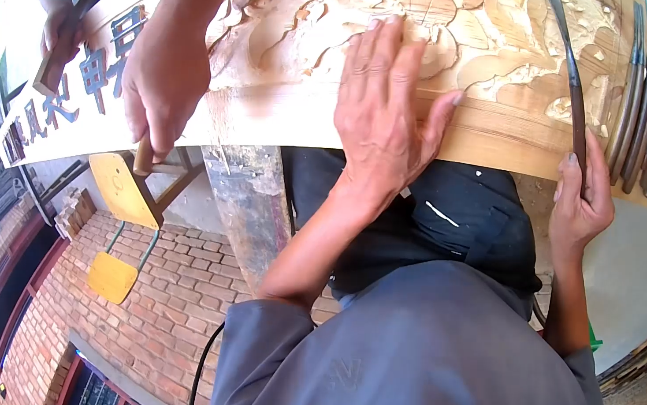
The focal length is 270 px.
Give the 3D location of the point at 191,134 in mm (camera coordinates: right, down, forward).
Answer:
(-191, -100, 349)

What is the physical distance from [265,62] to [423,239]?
33.2 cm

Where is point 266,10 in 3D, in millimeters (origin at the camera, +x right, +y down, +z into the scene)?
(-63, -204, 231)

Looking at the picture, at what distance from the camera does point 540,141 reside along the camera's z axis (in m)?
0.224

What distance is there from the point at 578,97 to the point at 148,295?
1663 millimetres

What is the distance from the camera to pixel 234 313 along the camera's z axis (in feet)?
1.016

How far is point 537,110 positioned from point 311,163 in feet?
1.043

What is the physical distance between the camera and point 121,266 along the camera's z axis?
0.826 metres

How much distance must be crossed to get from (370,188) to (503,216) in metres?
0.203

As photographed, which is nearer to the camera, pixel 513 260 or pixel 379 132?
pixel 379 132

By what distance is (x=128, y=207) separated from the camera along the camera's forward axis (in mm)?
913

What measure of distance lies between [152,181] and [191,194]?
286 millimetres

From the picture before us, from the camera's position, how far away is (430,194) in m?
0.357

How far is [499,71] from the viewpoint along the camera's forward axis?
208 mm

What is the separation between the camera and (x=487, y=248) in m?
0.318

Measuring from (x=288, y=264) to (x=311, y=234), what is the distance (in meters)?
0.055

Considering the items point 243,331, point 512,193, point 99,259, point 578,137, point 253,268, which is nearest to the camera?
point 578,137

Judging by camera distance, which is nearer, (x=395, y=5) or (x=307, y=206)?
(x=395, y=5)

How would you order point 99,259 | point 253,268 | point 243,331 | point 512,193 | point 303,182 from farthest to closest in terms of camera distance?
point 99,259, point 253,268, point 303,182, point 512,193, point 243,331

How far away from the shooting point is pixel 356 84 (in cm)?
22.5

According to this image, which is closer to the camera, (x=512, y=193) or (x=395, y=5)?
(x=395, y=5)

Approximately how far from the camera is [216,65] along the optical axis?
0.289 m

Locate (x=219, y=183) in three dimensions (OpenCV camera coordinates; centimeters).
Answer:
(-18.3, -3.4, 45.2)
